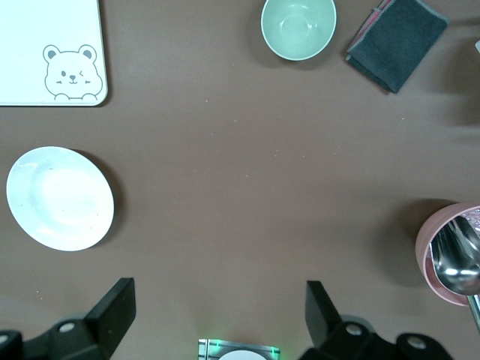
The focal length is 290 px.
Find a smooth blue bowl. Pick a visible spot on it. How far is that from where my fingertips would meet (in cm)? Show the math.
Where the fingertips would meet: pixel (222, 286), depth ≈ 16.4 cm
Smooth blue bowl: pixel (297, 26), depth ≈ 50.4 cm
Ahead = object depth − fingertip depth = 50.4 − 16.4 = 34.0 cm
Right of the fingertips ≈ 10.8 cm
Down from the fingertips ≈ -33.0 cm
Total distance = √(ahead² + right² + down²) = √(34.0² + 10.8² + (-33.0)²) = 48.6 cm
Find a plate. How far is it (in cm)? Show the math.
Location: (58, 194)
Opposite edges: (19, 158), (100, 239)
Size in pixels = √((100 − 19)² + (239 − 158)²) = 115 px
Actual size ≈ 22.7 cm
Distance from the camera = focal length × actual size / size in pixels = 290 × 22.7 / 115 = 57.2 cm
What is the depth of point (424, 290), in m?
0.63
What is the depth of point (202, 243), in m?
0.63
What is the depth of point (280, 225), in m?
0.61
